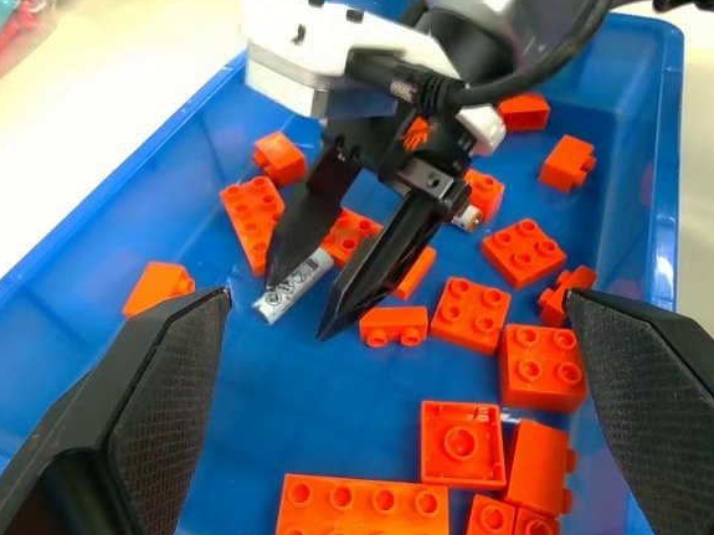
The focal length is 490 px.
Question: What's the camera depth reading for the surface at (694, 422)? Reply in plain English.
Answer: 0.063 meters or so.

Question: Of the two, the surface at (661, 348) and the surface at (324, 181), which is closest to the camera? Reply in plain English.
Answer: The nearer one is the surface at (661, 348).

Question: I'd like the distance from the camera to the surface at (383, 318). Reply in plain English.
Answer: About 0.211 meters from the camera.

Question: For the surface at (338, 508) and the surface at (477, 389), whose distance to the camera is larger? Reply in plain English.
Answer: The surface at (477, 389), it's more distant.

